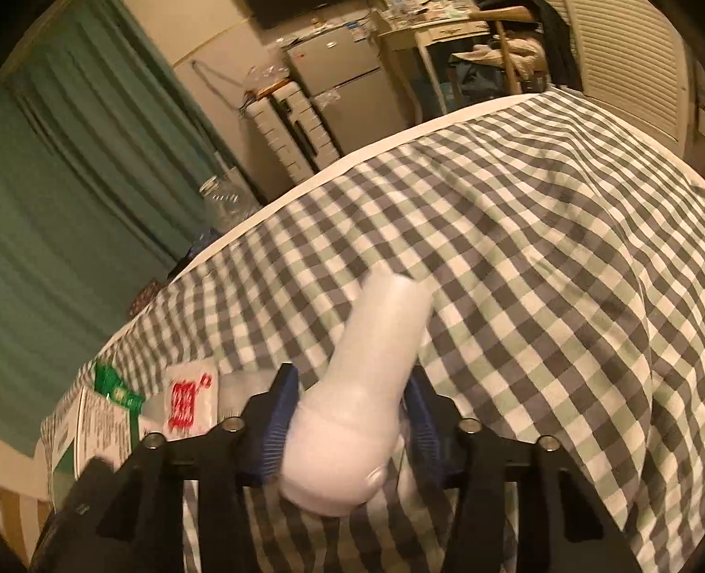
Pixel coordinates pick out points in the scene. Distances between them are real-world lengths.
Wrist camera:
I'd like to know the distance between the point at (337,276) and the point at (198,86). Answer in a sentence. The actual distance between the point at (337,276) and the point at (198,86) is close to 174 cm.
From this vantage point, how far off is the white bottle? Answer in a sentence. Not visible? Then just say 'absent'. The white bottle appears at a camera distance of 9 cm.
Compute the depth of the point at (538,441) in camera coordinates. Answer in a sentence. The point at (538,441) appears at a camera distance of 6 cm.
